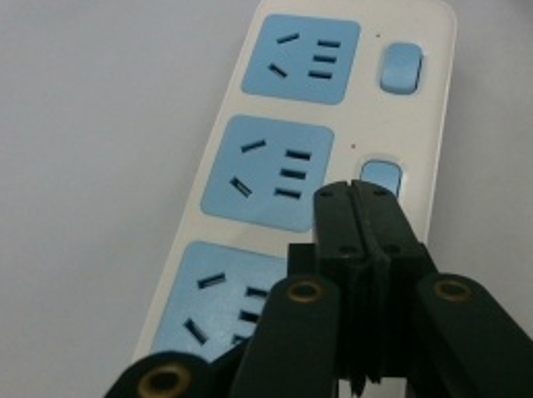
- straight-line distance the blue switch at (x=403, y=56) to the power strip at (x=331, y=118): 32mm.
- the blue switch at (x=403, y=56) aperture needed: 12mm.
